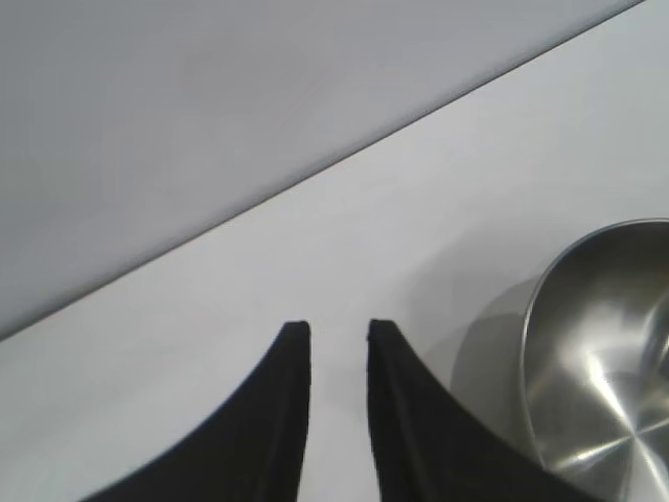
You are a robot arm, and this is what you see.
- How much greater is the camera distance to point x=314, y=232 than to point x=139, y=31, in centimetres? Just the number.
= 12.5
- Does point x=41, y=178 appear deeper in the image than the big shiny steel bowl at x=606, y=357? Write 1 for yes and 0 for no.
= 0
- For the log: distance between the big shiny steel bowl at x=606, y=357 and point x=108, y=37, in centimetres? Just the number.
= 35.2
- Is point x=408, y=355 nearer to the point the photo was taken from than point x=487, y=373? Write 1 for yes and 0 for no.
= 1
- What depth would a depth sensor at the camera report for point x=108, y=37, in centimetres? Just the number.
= 25.7
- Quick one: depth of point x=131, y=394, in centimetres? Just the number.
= 31.7
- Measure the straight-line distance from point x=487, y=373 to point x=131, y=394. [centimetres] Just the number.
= 22.7
